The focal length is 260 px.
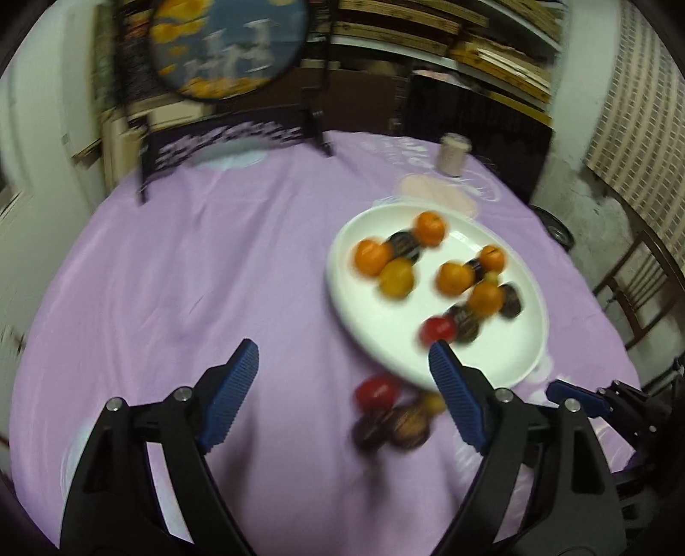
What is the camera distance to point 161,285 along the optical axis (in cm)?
23.2

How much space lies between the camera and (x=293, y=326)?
228 mm

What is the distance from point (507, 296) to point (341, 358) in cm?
19.5

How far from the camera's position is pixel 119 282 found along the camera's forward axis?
224 mm

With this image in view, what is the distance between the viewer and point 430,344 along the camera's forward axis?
212 millimetres

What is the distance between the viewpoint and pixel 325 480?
0.467 ft

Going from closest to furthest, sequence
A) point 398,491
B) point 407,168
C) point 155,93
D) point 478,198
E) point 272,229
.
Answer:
point 398,491 → point 272,229 → point 478,198 → point 407,168 → point 155,93

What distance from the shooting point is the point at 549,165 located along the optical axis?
118.8 cm

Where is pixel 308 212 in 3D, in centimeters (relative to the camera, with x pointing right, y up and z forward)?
(-4.6, 8.0, 34.8)

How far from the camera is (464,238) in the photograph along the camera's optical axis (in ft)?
1.102

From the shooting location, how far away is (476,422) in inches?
2.52

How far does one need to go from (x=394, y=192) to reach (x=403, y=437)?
0.373 metres

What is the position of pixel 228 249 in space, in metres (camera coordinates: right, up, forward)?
(-0.130, 0.026, 0.281)

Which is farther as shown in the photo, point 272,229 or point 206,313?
point 272,229

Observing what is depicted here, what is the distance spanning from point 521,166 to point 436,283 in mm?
1434

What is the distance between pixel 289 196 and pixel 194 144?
244mm
